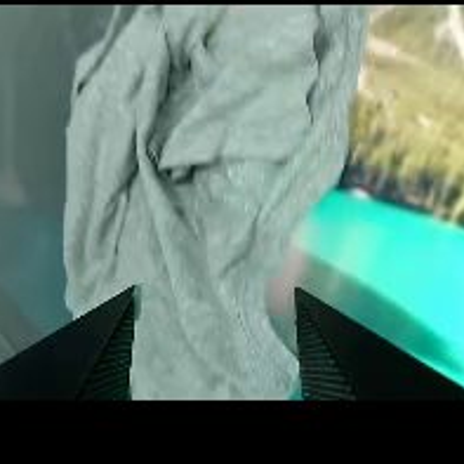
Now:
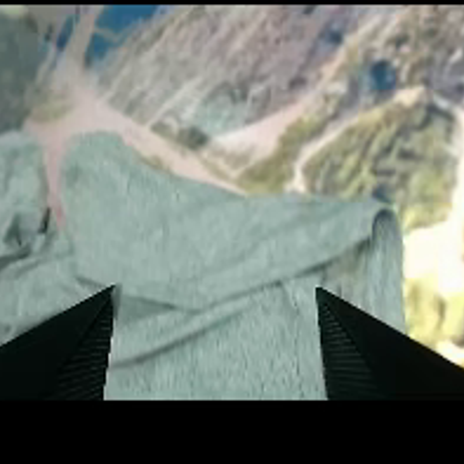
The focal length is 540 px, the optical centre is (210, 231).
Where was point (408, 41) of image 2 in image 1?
out of view
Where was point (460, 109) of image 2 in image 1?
out of view
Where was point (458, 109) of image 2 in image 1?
out of view
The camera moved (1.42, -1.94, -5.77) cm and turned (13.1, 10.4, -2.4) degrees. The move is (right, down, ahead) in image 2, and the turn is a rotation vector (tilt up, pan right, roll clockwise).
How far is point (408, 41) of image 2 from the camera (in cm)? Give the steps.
Match in image 1: out of view, so can't triangulate
Depth by eye: about 41.7 cm
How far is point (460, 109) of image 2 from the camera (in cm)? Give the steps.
Match in image 1: out of view, so can't triangulate
Depth by eye: about 37.4 cm
